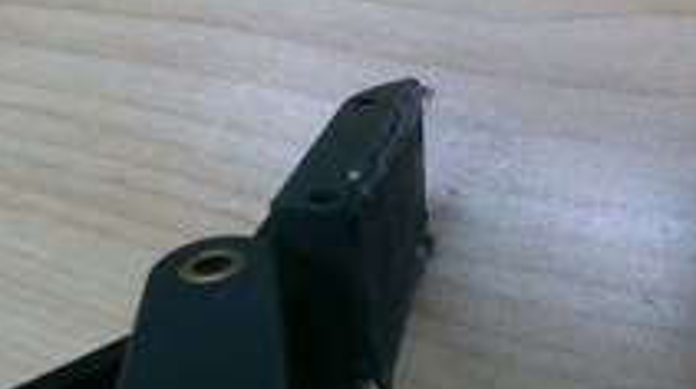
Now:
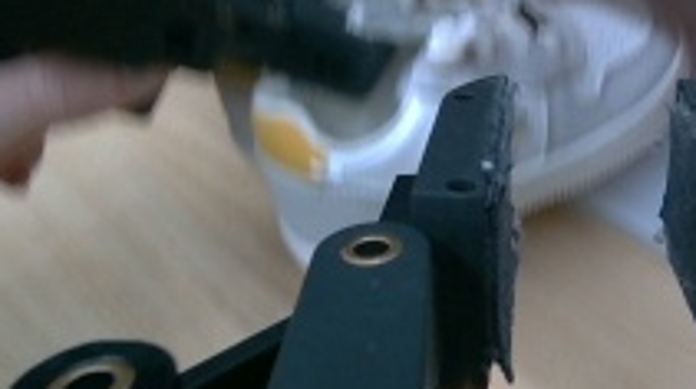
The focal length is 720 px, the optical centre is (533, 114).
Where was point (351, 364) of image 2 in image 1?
on the gripper
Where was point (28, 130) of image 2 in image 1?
out of view
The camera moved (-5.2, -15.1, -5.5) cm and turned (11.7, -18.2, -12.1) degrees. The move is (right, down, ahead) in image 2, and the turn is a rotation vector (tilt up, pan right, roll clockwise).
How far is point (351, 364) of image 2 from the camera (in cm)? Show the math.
Match in image 1: it moves with the camera, so can't triangulate
Estimated depth ≈ 5.5 cm
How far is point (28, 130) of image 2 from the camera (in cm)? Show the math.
Match in image 1: out of view, so can't triangulate
Estimated depth ≈ 18.6 cm
